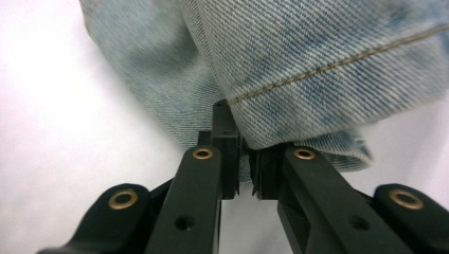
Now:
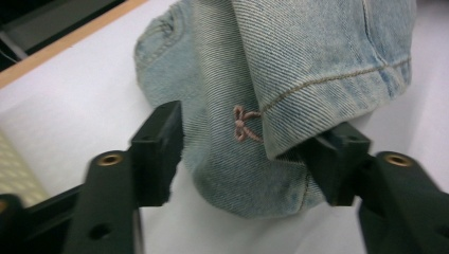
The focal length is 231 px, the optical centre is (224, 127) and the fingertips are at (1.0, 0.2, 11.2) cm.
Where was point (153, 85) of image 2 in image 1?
[108, 40]
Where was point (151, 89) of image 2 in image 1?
[108, 46]
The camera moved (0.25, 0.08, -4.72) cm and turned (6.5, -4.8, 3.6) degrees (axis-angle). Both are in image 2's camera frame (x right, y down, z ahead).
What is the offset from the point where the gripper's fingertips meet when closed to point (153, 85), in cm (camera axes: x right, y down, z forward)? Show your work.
Match in image 1: (108, 40)
Lens distortion: small
With the camera's turn undone = (108, 40) rotated by (-6.5, 4.8, -3.6) degrees = (131, 78)
Disparity in x = 131 - 153 = -22 px
Pixels from centre = 131 - 224 = -93 px
Depth = (focal length × move right - pixels from centre × move ahead) / disparity = (231 × 0.25 - (-93) × (-4.72)) / (-22) = (57.75 - 438.96) / (-22) = -381.21 / (-22) = 17.3 cm
Right of the camera = (x - centre x) × depth / focal length = (153 - 224) × 17.3 / 231 = -5.3 cm
Down from the camera = (y - centre y) × depth / focal length = (85 - 127) × 17.3 / 231 = -3.1 cm
From the fingertips = (right, down, depth) - fingertips = (-5.3, -3.1, 17.3) - (1.0, 0.2, 11.2) = (-6.3, -3.3, 6.1) cm
Between the fingers? no
